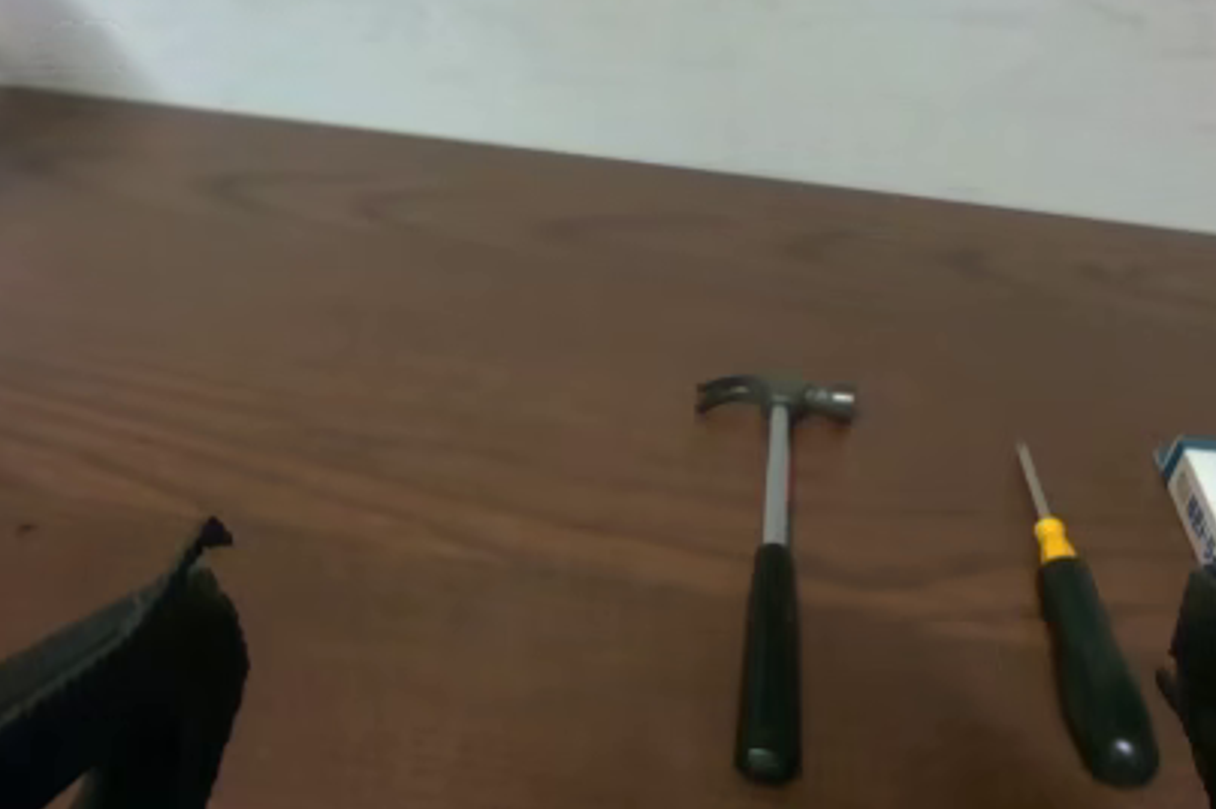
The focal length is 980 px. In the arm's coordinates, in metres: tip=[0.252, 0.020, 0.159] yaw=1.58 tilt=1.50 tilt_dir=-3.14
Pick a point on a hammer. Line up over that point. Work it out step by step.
Hammer: pixel (783, 396)
Spot straight below the gripper: below the image
Error right in the image ~ 0.044 m
Error up in the image ~ 0.274 m
Image right, in the arm's axes = (cos(yaw), sin(yaw)) = (cos(1.58), sin(1.58)) = (-0.009, 1.000)
Image up, in the arm's axes = (-sin(yaw), cos(yaw)) = (-1.000, -0.009)
Move = error right * image right + error up * image up = 0.044 * (-0.009, 1.000) + 0.274 * (-1.000, -0.009) = (-0.274, 0.042) m
Target = tip + move = (0.252, 0.020) + (-0.274, 0.042) = (-0.022, 0.062) m
Distance to move = sqrt((-0.274)**2 + 0.042**2) = 0.277 m
Already lined up (within 0.02 m)? 0.277 >= 0.02, so no
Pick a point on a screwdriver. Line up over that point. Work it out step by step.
Screwdriver: pixel (1105, 713)
Spot straight below the gripper: below the image
Error right in the image ~ 0.125 m
Error up in the image ~ 0.122 m
Image right, in the arm's axes = (cos(yaw), sin(yaw)) = (cos(1.58), sin(1.58)) = (-0.009, 1.000)
Image up, in the arm's axes = (-sin(yaw), cos(yaw)) = (-1.000, -0.009)
Move = error right * image right + error up * image up = 0.125 * (-0.009, 1.000) + 0.122 * (-1.000, -0.009) = (-0.123, 0.124) m
Target = tip + move = (0.252, 0.020) + (-0.123, 0.124) = (0.129, 0.144) m
Distance to move = sqrt((-0.123)**2 + 0.124**2) = 0.175 m
Already lined up (within 0.02 m)? 0.175 >= 0.02, so no
